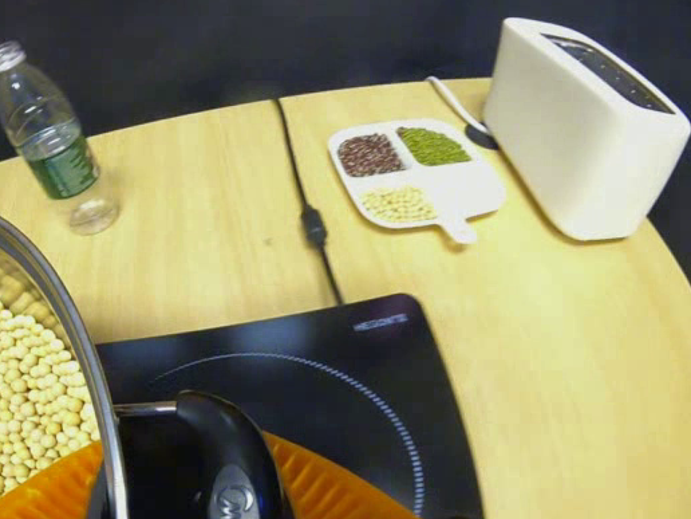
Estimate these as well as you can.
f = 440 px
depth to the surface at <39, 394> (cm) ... 13.9
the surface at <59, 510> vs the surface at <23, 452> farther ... surface at <23, 452>
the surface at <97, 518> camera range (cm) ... 7.5
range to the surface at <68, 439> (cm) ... 13.0
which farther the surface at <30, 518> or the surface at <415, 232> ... surface at <415, 232>
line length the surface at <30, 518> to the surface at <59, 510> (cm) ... 0.9
